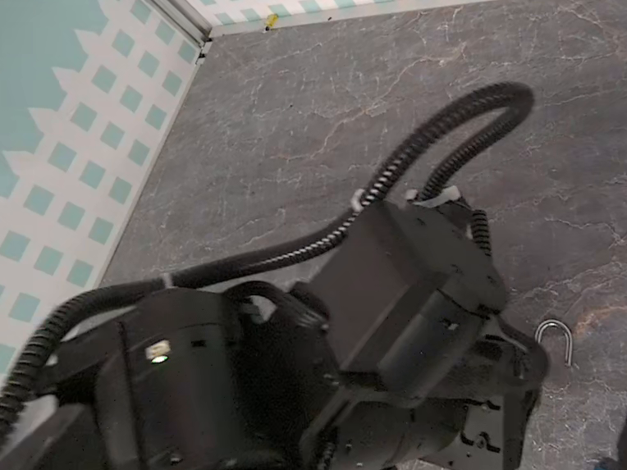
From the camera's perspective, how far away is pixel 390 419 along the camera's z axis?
0.265 metres

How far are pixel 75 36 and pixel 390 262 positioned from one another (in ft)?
2.354

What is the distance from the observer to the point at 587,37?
476mm

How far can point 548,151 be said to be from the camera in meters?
0.464

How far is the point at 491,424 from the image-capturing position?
0.306 metres

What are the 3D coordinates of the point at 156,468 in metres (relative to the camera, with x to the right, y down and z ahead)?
(-0.048, 0.067, 0.195)

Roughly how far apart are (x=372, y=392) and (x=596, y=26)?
421mm

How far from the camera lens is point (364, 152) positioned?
58.4 centimetres

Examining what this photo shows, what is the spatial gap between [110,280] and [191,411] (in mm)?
594

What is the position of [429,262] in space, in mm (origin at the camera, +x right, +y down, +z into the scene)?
(45, 8, 210)

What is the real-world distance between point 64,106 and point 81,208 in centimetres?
13.7

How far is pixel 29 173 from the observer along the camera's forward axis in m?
0.754

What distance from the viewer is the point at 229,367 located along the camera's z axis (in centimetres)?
22.4

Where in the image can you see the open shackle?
(556, 339)

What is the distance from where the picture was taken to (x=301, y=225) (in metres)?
0.600

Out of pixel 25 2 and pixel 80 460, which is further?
pixel 25 2

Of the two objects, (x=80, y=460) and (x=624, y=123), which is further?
(x=624, y=123)

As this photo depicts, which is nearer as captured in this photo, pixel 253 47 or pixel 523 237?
pixel 523 237
